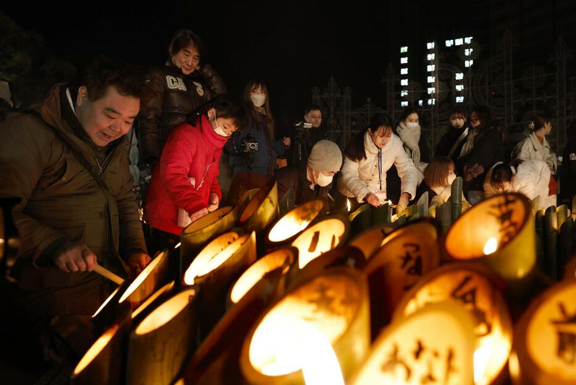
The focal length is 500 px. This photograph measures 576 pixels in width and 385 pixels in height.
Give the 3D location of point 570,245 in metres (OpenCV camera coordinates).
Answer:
(1.38, 0.26, 2.42)

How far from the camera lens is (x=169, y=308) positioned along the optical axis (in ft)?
2.81

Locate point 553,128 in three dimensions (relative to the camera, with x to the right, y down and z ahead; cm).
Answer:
(630, -153, 1175)

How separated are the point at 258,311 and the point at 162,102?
2.99 meters

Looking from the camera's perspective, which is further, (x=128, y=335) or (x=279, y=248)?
(x=279, y=248)

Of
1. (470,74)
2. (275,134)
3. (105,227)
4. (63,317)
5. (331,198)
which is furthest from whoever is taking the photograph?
(470,74)

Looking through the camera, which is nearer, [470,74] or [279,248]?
[279,248]

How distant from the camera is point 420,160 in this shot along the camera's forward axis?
6.44 m

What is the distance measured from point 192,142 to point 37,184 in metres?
0.99

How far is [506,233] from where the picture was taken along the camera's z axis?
806 mm

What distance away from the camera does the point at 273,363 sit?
26.1 inches

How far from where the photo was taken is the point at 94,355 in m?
0.81

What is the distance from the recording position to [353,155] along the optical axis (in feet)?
13.8

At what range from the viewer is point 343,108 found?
1411 centimetres

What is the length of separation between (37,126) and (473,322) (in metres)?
1.71

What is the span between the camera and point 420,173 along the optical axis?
549 centimetres

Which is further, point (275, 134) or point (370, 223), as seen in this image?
point (275, 134)

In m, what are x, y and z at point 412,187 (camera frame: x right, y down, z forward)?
(1.09, -0.05, 4.34)

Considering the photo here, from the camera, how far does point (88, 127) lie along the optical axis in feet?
6.25

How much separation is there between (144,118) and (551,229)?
8.45 feet

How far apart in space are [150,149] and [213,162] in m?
0.60

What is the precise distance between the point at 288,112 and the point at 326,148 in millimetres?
4970

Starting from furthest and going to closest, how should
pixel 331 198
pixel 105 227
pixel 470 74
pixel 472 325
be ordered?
1. pixel 470 74
2. pixel 331 198
3. pixel 105 227
4. pixel 472 325
